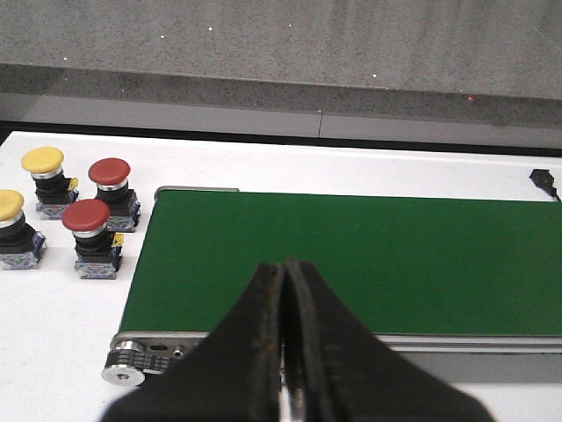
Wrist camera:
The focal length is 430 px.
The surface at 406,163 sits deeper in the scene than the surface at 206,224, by 0.204 m.
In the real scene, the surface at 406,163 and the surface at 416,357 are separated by 0.297 m, point to point.
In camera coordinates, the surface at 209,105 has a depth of 0.564 m.
